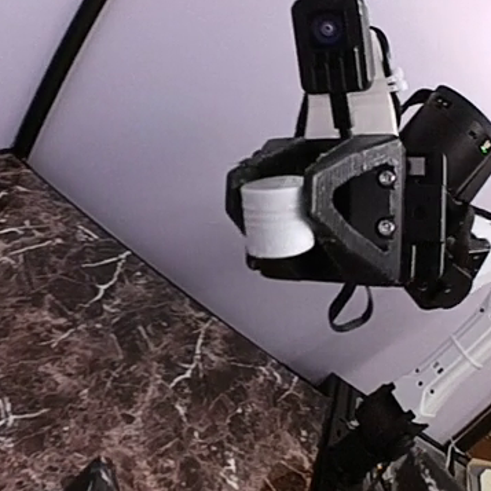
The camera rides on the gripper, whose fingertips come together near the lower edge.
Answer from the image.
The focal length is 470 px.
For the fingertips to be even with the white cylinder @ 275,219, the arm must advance 7.9 centimetres.
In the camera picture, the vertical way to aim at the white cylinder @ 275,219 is up.
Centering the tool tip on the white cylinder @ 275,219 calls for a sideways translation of 0.5 centimetres right.
